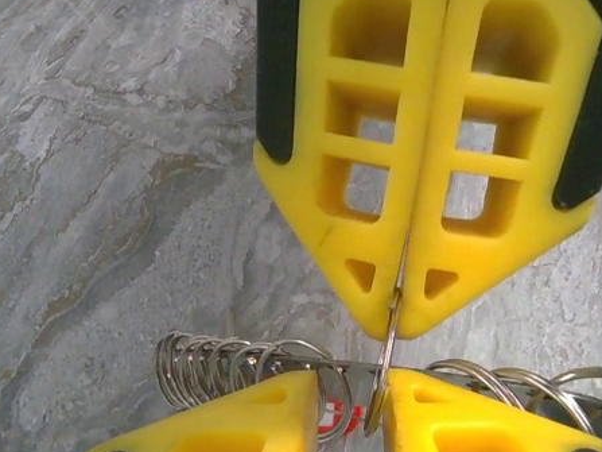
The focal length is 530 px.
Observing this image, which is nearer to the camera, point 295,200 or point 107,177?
point 295,200

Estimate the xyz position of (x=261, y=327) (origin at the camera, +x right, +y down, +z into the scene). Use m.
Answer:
(-0.019, 0.049, 0.260)

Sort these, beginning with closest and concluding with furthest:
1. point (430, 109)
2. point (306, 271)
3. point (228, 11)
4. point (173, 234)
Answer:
point (430, 109) → point (306, 271) → point (173, 234) → point (228, 11)

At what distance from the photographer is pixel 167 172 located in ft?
1.07

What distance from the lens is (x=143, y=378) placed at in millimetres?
265

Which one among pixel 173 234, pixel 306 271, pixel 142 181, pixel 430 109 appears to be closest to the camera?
pixel 430 109

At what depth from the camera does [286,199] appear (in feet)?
0.27

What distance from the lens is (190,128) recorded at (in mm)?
339

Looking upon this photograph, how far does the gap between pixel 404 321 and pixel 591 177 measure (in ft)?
0.12

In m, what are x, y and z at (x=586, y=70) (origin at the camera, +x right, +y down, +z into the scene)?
(0.037, -0.020, 0.065)

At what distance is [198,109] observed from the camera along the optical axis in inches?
13.59

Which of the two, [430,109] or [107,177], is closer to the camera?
[430,109]

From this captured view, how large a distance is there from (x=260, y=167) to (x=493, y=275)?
0.129 ft

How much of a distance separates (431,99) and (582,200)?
0.084ft

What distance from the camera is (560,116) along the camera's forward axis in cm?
6.8

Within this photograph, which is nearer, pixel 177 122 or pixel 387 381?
pixel 387 381

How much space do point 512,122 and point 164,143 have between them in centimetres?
28.9

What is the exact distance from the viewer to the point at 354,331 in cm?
24.6

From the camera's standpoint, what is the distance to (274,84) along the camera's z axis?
0.07 metres

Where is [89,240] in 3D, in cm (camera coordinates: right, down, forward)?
(-12.3, 0.8, 31.7)

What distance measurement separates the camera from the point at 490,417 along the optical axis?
2.80 inches

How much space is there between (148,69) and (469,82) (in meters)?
0.35

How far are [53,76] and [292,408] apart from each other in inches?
15.84
